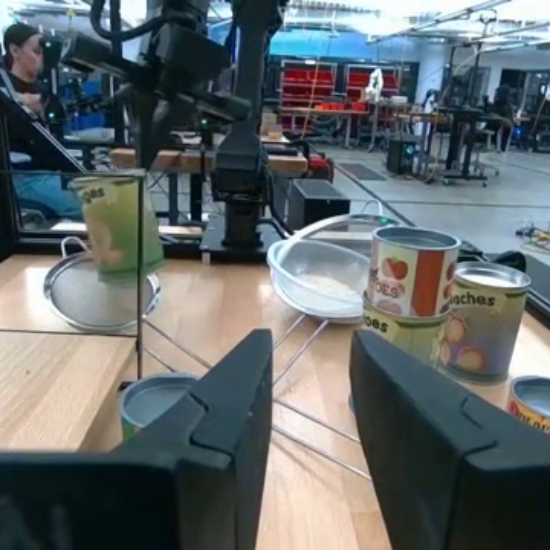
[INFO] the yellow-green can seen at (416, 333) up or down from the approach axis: down
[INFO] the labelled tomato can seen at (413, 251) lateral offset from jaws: 0.091 m to the right
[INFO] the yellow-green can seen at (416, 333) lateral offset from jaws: 0.098 m to the right
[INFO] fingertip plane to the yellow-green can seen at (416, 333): 0.232 m
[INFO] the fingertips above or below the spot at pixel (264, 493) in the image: above
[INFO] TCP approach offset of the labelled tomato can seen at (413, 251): 0.235 m
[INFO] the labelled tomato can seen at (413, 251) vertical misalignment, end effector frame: 0.050 m down
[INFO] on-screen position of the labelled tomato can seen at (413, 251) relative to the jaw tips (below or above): above
